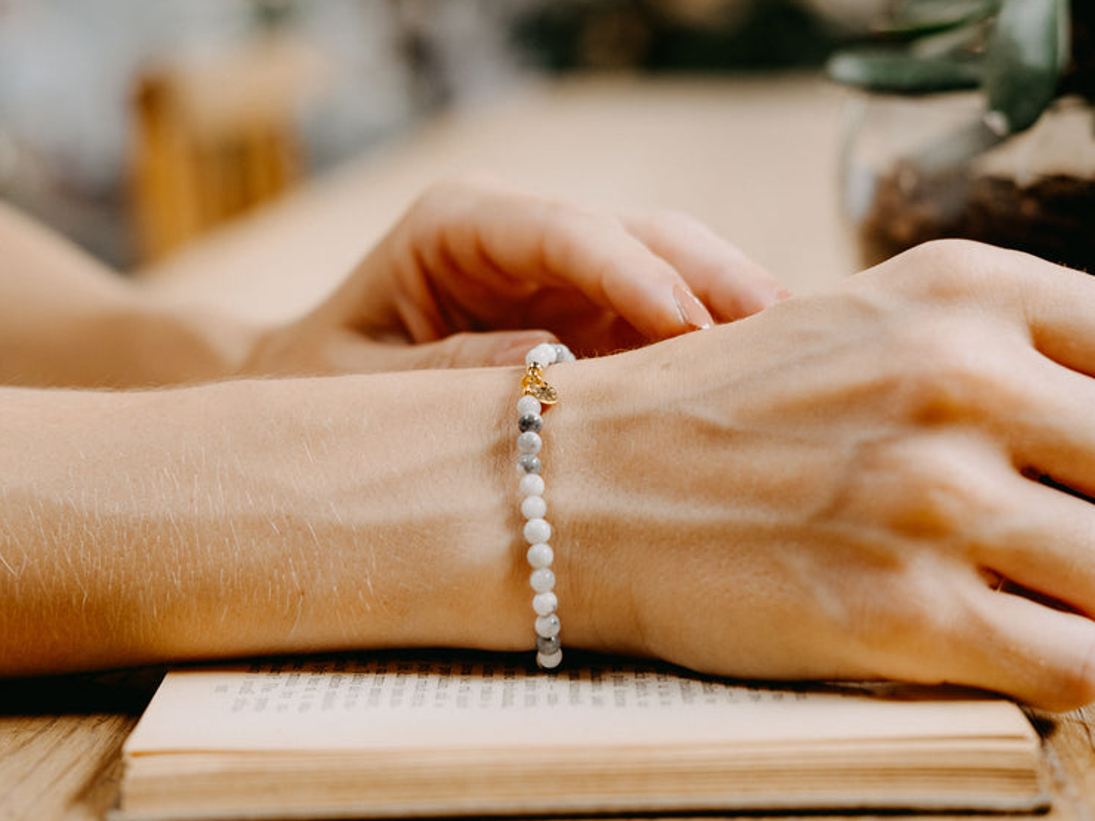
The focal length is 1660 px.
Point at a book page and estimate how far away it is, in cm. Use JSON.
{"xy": [527, 709], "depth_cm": 30.7}
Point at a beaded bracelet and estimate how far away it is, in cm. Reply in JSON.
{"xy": [536, 499], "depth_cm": 32.6}
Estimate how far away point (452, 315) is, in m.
0.42
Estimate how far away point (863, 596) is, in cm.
30.4
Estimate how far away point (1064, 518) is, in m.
0.30
